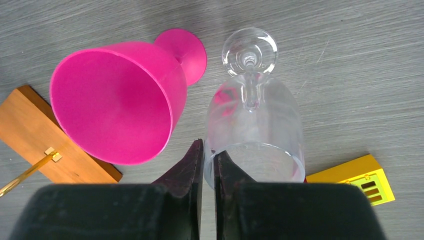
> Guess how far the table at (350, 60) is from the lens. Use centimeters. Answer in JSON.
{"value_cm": 26}
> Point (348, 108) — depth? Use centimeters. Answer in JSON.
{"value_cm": 28}
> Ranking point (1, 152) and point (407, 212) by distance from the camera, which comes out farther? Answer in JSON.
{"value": "point (1, 152)"}
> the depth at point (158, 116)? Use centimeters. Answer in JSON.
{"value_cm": 20}
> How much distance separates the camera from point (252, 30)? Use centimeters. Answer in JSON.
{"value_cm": 26}
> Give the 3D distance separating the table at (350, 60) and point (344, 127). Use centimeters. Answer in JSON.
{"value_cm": 9}
